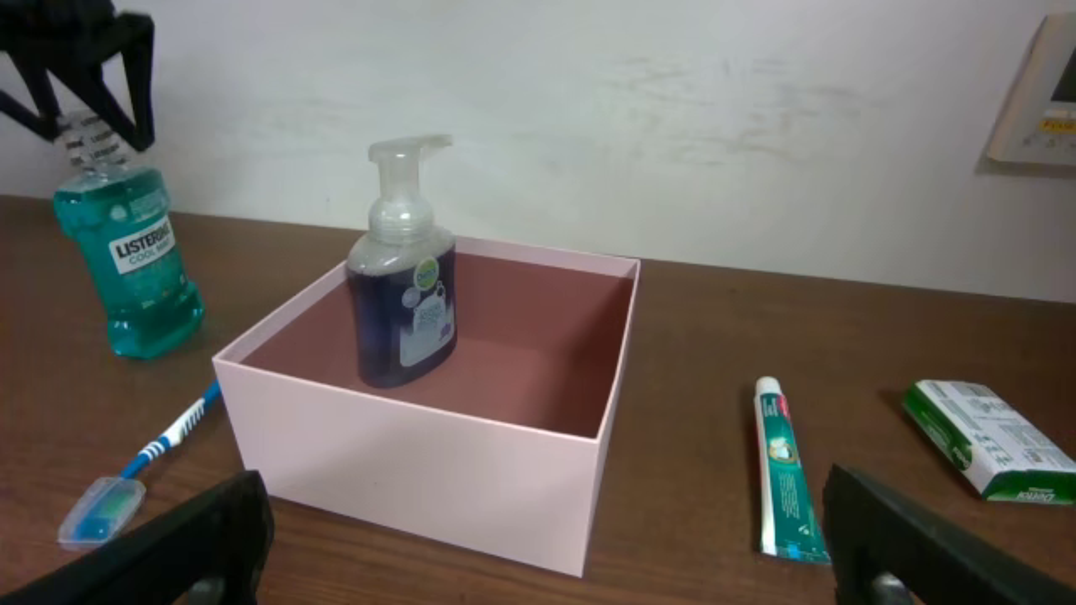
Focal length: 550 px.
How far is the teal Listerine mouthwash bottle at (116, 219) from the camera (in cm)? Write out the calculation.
Physical span ≈ 17.8 cm
Endpoints: (81, 112), (161, 353)
Span in pixels = √((161 - 81)² + (353 - 112)²) = 254 px
Depth = focal length · physical span / span in pixels = 550 · 17.8 / 254 = 38.5 cm
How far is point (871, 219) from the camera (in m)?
0.564
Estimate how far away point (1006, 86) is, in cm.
48.5
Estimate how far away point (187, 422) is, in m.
0.341
